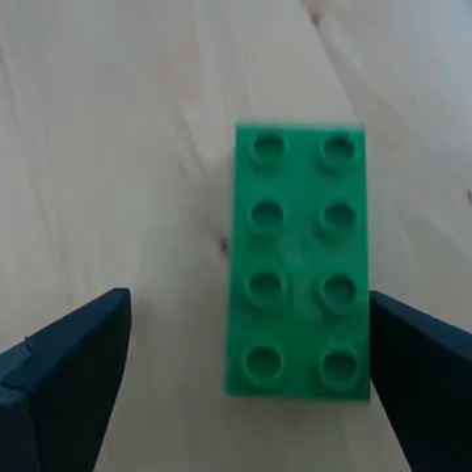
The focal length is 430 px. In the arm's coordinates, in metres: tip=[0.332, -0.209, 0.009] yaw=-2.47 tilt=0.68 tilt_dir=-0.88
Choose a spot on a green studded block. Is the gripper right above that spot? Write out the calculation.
Green studded block: at (296, 262)
Spot straight below the gripper: (242, 313)
Offset right in the picture ≈ 0.012 m
Offset up in the picture ≈ 0.009 m
Picture right, in the arm's axes = (cos(yaw), sin(yaw)) = (cos(-2.47), sin(-2.47)) = (-0.783, -0.622)
Picture up, in the arm's axes = (-sin(yaw), cos(yaw)) = (0.622, -0.783)
Move = offset right * picture right + offset up * picture up = 0.012 * (-0.783, -0.622) + 0.009 * (0.622, -0.783) = (-0.004, -0.015) m
New position = tip + move = (0.332, -0.209) + (-0.004, -0.015) = (0.328, -0.224) m
Length of the move = sqrt((-0.004)^2 + (-0.015)^2) = 0.016 m
Lined up (within 0.02 m)? 0.016 < 0.02, so yes
